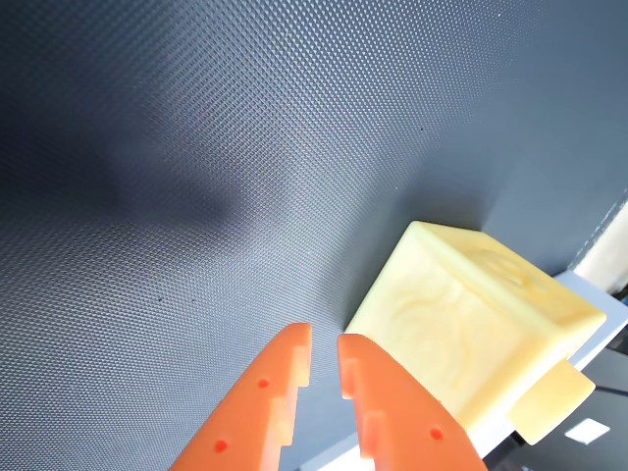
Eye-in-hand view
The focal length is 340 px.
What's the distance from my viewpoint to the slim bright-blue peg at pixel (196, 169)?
not in the image
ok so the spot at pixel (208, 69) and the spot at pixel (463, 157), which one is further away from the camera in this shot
the spot at pixel (463, 157)
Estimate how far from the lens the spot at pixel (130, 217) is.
about 12.2 centimeters
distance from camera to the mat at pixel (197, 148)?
about 11.9 centimeters
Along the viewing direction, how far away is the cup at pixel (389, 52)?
cup not found
